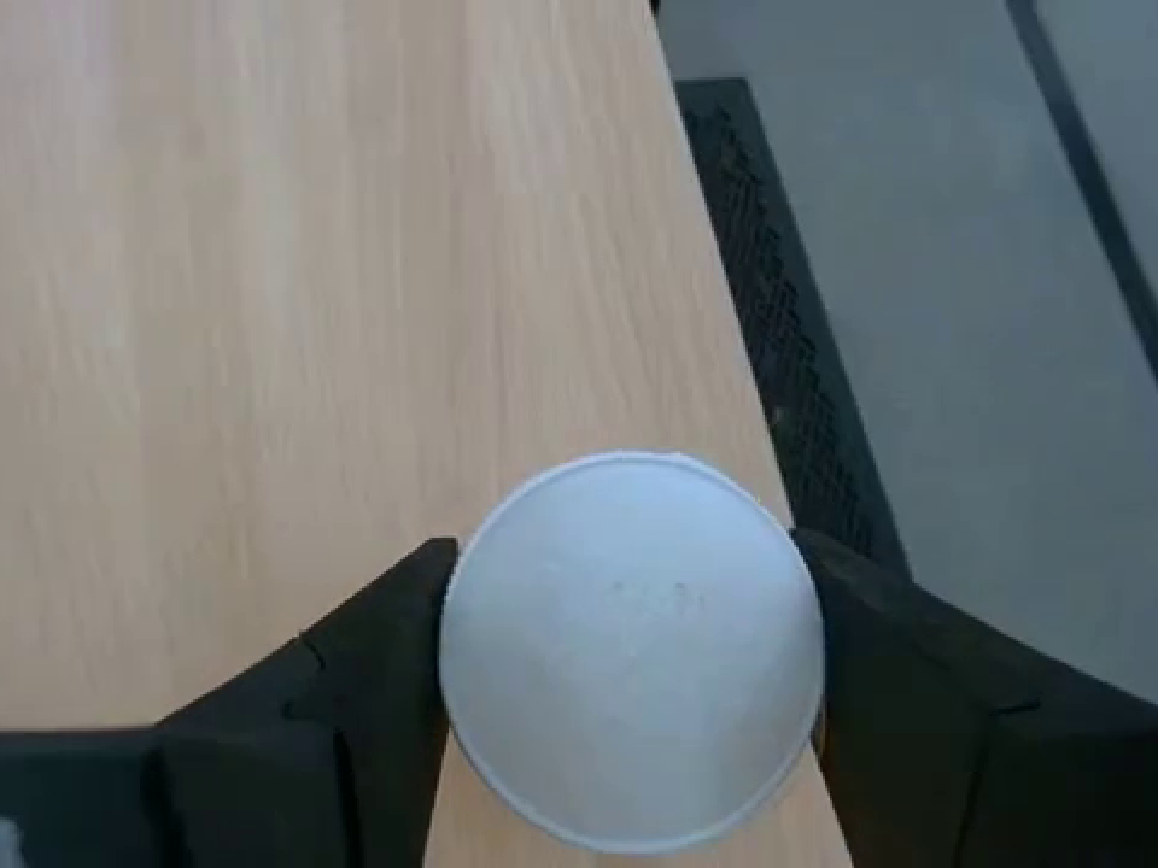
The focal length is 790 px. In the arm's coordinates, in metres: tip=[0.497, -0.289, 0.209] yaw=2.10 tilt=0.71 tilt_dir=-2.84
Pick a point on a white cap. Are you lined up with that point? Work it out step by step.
White cap: pixel (635, 659)
Where the gripper would land if lowered straight down: (614, 573)
Offset right in the picture ≈ -0.003 m
Offset up in the picture ≈ -0.013 m
Picture right, in the arm's axes = (cos(yaw), sin(yaw)) = (cos(2.10), sin(2.10)) = (-0.505, 0.863)
Picture up, in the arm's axes = (-sin(yaw), cos(yaw)) = (-0.863, -0.505)
Move = offset right × picture right + offset up × picture up = -0.003 × (-0.505, 0.863) + (-0.013) × (-0.863, -0.505) = (0.013, 0.004) m
Target = tip + move = (0.497, -0.289) + (0.013, 0.004) = (0.510, -0.285) m
Length of the move = √(0.013² + 0.004²) = 0.014 m
Lined up (within 0.02 m)? 0.014 < 0.02, so yes
